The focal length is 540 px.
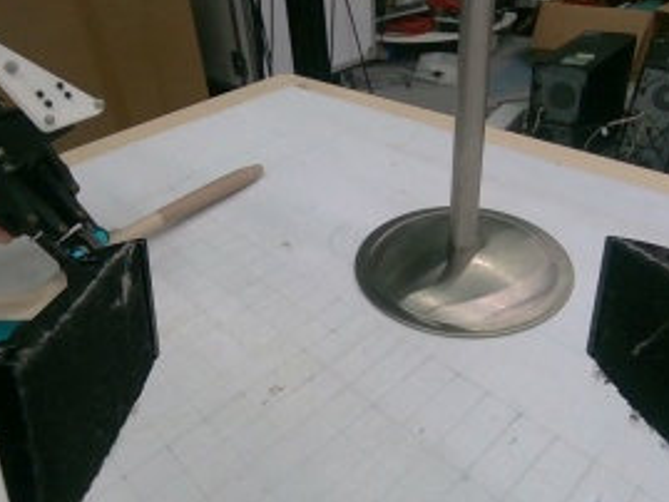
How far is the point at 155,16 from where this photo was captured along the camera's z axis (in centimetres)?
196.7

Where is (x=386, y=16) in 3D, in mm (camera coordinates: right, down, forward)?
(289, -1314, 3011)

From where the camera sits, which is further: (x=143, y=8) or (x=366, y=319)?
(x=143, y=8)

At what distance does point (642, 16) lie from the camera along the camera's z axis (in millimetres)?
2172

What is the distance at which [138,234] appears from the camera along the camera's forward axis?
439 millimetres

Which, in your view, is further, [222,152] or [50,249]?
[222,152]

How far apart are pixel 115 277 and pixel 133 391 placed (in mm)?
19

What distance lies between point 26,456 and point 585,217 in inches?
16.88

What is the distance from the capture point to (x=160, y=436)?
285 millimetres

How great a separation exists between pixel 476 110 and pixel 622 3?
278.2 cm

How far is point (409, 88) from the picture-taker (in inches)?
103.94

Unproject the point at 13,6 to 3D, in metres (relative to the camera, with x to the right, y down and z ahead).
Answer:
(-1.043, -0.797, 1.701)

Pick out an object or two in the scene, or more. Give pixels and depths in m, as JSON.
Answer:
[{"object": "metal stand", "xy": [466, 262], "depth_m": 0.373}]

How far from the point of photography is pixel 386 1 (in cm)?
318.7

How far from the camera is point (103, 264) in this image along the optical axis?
81mm

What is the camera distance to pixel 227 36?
2403 mm

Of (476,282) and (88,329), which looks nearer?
(88,329)

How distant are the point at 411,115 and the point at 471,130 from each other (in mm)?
308
